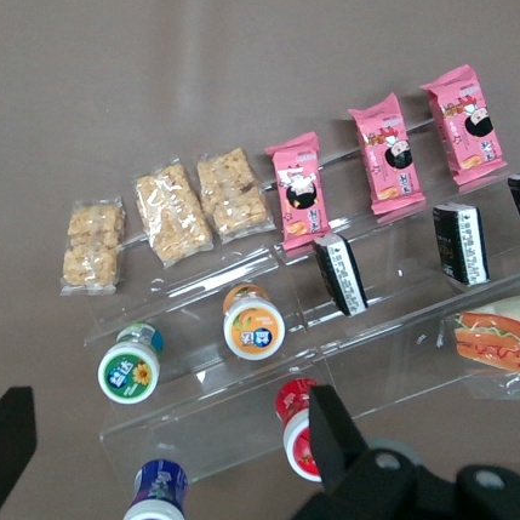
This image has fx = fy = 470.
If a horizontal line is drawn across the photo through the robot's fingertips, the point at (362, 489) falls below it.
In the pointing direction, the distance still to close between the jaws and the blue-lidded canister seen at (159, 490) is 22.9 cm.
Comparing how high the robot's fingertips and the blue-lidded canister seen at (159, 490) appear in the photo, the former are higher.
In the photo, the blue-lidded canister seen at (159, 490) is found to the left of the gripper.
